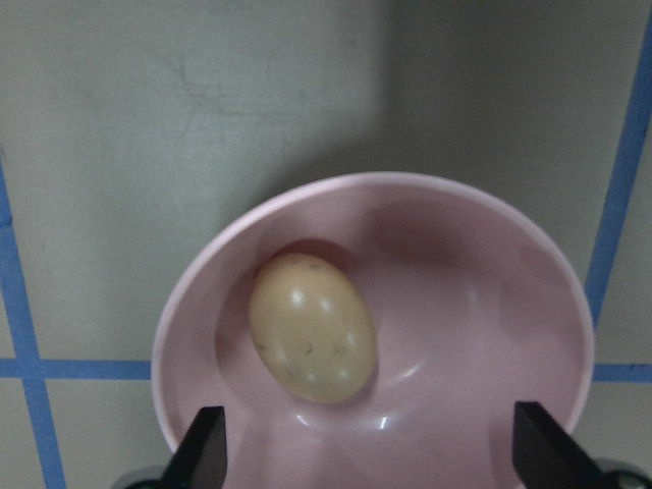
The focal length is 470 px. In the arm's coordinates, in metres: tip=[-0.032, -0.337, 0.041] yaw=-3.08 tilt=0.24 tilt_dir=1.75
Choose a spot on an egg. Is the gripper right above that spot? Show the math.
Egg: pixel (311, 325)
Where the gripper would land: (362, 397)
Gap right in the image ≈ -0.017 m
Gap up in the image ≈ 0.030 m
Image right, in the arm's axes = (cos(yaw), sin(yaw)) = (cos(-3.08), sin(-3.08)) = (-0.998, -0.062)
Image up, in the arm's axes = (-sin(yaw), cos(yaw)) = (0.062, -0.998)
Move = gap right × image right + gap up × image up = -0.017 × (-0.998, -0.062) + 0.030 × (0.062, -0.998) = (0.019, -0.029) m
Target = tip + move = (-0.032, -0.337) + (0.019, -0.029) = (-0.013, -0.366) m
Length of the move = √(0.019² + (-0.029)²) = 0.035 m
Lined up (within 0.02 m)? 0.035 ≥ 0.02, so no
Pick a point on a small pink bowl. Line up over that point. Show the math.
Small pink bowl: pixel (476, 301)
Where the gripper would land: (362, 397)
Gap right in the image ≈ 0.045 m
Gap up in the image ≈ 0.028 m
Image right, in the arm's axes = (cos(yaw), sin(yaw)) = (cos(-3.08), sin(-3.08)) = (-0.998, -0.062)
Image up, in the arm's axes = (-sin(yaw), cos(yaw)) = (0.062, -0.998)
Move = gap right × image right + gap up × image up = 0.045 × (-0.998, -0.062) + 0.028 × (0.062, -0.998) = (-0.043, -0.031) m
Target = tip + move = (-0.032, -0.337) + (-0.043, -0.031) = (-0.075, -0.368) m
Length of the move = √((-0.043)² + (-0.031)²) = 0.053 m
Lined up before the move (within 0.02 m)? 0.053 ≥ 0.02, so no
